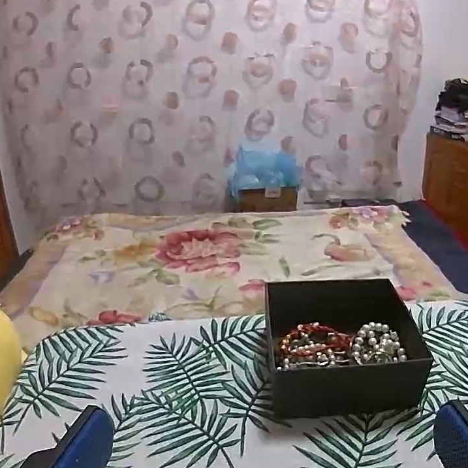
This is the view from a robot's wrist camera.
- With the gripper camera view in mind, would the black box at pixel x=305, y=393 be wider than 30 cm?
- no
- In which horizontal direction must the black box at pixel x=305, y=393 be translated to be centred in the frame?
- left
